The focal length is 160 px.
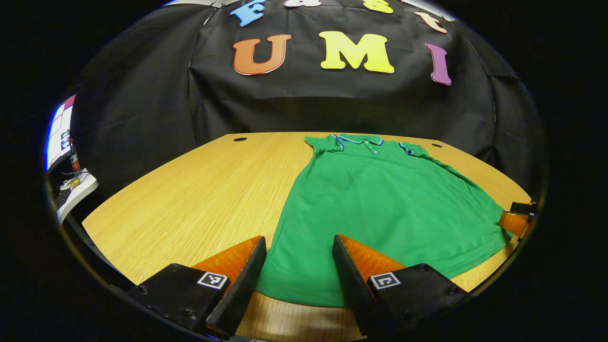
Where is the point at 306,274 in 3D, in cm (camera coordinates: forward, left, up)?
(11.3, -0.3, -10.8)

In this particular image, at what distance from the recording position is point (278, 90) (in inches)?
23.33

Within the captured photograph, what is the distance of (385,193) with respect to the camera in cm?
22.0

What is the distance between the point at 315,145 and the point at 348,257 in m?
0.371

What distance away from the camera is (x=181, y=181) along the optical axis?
26.7 cm

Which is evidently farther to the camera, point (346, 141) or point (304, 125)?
point (304, 125)

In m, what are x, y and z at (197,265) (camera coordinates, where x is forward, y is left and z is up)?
(0.070, 0.077, -0.077)

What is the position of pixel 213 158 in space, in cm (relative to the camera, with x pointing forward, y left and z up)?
(38.2, 25.9, 4.7)

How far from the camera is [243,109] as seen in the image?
2.099 feet

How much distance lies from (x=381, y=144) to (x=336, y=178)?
11.84 inches

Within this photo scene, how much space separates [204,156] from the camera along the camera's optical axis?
1.329 ft

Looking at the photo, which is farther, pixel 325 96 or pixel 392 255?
pixel 325 96

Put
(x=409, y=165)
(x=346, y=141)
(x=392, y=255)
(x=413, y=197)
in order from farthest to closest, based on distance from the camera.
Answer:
(x=346, y=141) > (x=409, y=165) > (x=413, y=197) > (x=392, y=255)

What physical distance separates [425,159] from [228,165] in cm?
53.3

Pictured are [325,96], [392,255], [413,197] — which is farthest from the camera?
[325,96]

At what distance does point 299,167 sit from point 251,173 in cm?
10.3

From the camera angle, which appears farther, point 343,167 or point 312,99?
point 312,99

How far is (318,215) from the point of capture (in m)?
0.189

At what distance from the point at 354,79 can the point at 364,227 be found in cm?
67.8

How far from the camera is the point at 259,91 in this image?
598 millimetres

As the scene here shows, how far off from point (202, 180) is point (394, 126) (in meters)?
0.765

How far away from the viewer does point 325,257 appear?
131mm

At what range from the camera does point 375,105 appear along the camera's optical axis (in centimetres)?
56.2
